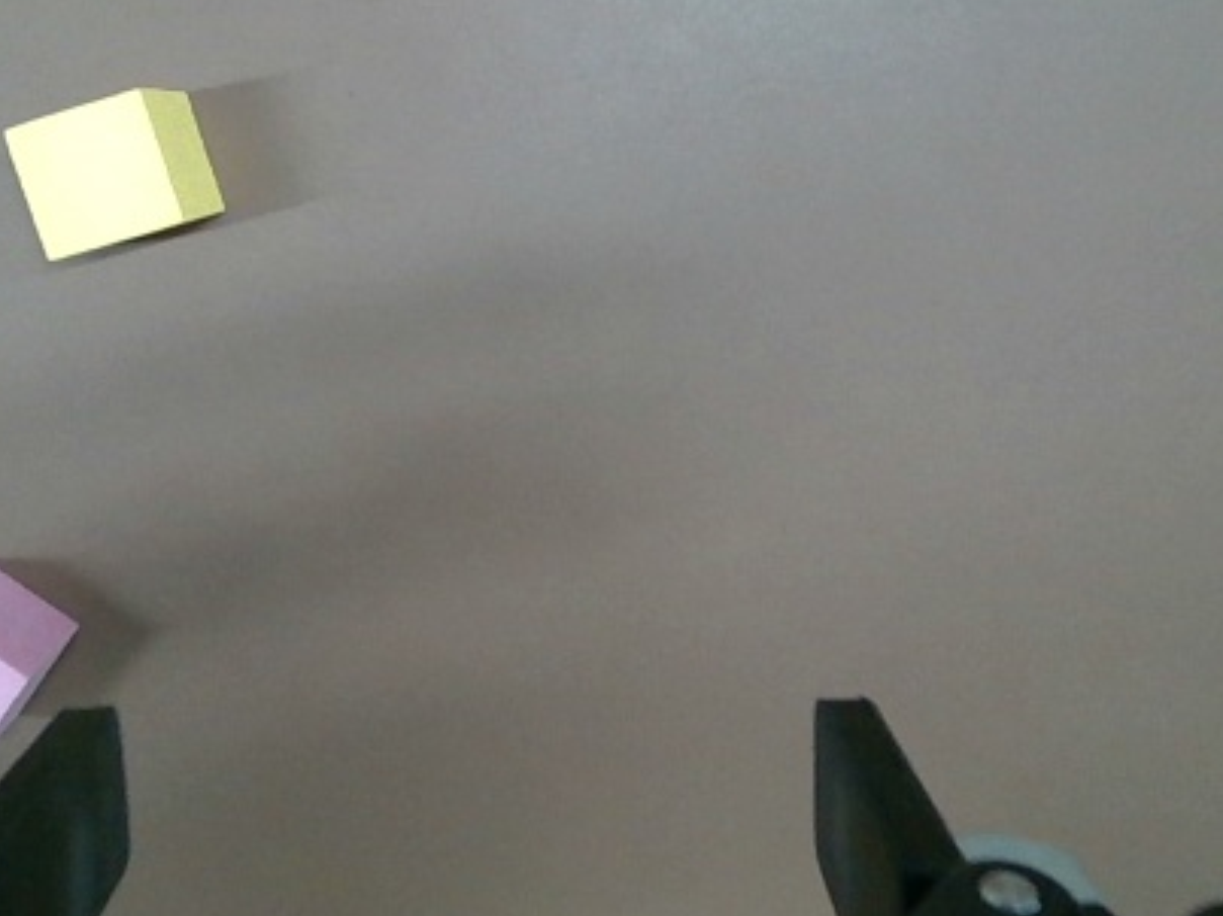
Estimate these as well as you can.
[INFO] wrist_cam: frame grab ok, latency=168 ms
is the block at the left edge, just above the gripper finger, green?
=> No, that block is pink.
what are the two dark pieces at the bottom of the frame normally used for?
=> They're gripper fingers, used for grasping and holding objects.
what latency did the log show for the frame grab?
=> The log shows a latency of 168 ms.
What would you say the width of the yellow block located at x=119, y=174 is?
=> 8.1 centimeters
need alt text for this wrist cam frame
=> Two dark gripper fingers open over a plain grey-brown surface, with a yellow block at upper left and part of a pink block at the left edge.
